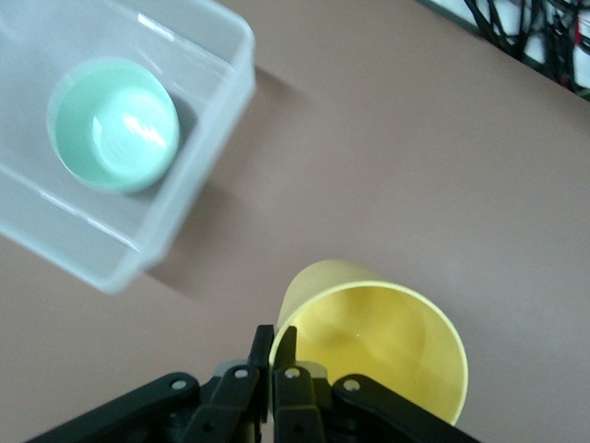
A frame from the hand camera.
range point (x=159, y=229) to the cup seen at (x=387, y=347)	0.23 metres
nearest to cam (the cup seen at (x=387, y=347)|point (x=121, y=58))	The cup seen at (x=387, y=347)
point-to-point distance point (x=121, y=58)–point (x=407, y=333)	0.38 metres
far object point (x=418, y=165) vs point (x=407, y=333)	Point (x=418, y=165)
how much farther point (x=507, y=394) is than point (x=159, y=229)	0.06 metres
sensor-to-point (x=461, y=39) distance	0.37 metres
point (x=180, y=32) camera range	0.36 metres
